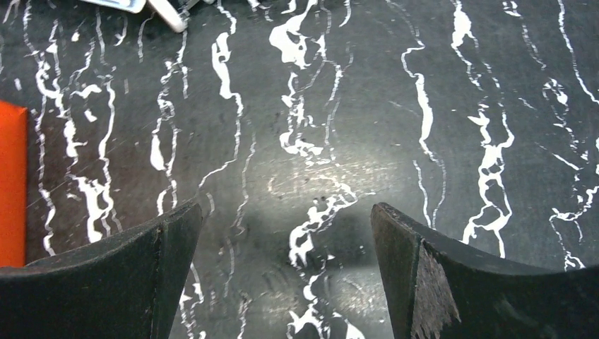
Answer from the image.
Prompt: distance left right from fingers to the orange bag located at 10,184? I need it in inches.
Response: 8.0 inches left

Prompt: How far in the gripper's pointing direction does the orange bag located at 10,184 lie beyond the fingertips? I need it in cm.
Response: 5.7 centimeters

